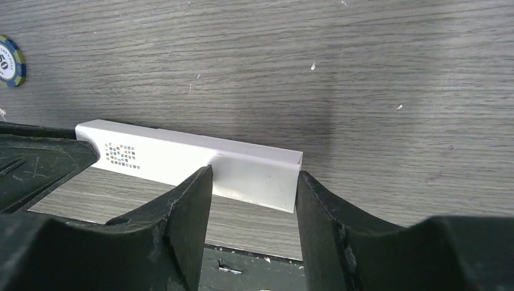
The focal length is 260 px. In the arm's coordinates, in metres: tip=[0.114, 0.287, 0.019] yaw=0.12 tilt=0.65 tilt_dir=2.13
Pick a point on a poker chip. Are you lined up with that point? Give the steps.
Poker chip: pixel (13, 69)
Where the gripper would land if lowered straight down: (252, 175)
Offset right in the picture ≈ -0.203 m
Offset up in the picture ≈ 0.057 m
Picture right, in the arm's axes = (cos(yaw), sin(yaw)) = (cos(0.12), sin(0.12)) = (0.993, 0.120)
Picture up, in the arm's axes = (-sin(yaw), cos(yaw)) = (-0.120, 0.993)
Move = offset right × picture right + offset up × picture up = -0.203 × (0.993, 0.120) + 0.057 × (-0.120, 0.993) = (-0.208, 0.032) m
Target = tip + move = (0.114, 0.287) + (-0.208, 0.032) = (-0.094, 0.319) m
Distance to move = √((-0.208)² + 0.032²) = 0.210 m
Lined up (within 0.02 m)? 0.210 ≥ 0.02, so no
